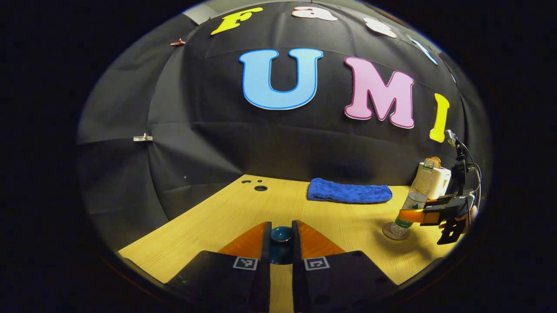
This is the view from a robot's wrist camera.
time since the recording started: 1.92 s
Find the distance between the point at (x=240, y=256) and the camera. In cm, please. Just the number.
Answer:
7.4
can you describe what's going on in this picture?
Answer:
it's a fisheye view of a light wooden table with a folded blue cloth on it, in front of a black fabric backdrop with big colourful letters. a gripper with orange and black fingers reaches in from the bottom, with a round teal thing between its tips. on the right there's another orange and black device next to a clear container and a whitish object.
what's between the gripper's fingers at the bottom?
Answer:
a small round teal object
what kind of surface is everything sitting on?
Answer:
a light wooden table
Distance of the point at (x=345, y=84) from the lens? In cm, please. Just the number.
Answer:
40.1
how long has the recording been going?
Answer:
it's been going for 1.92 s.
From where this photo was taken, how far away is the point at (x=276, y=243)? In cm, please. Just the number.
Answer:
10.9
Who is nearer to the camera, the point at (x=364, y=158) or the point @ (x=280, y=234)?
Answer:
point @ (x=280, y=234)
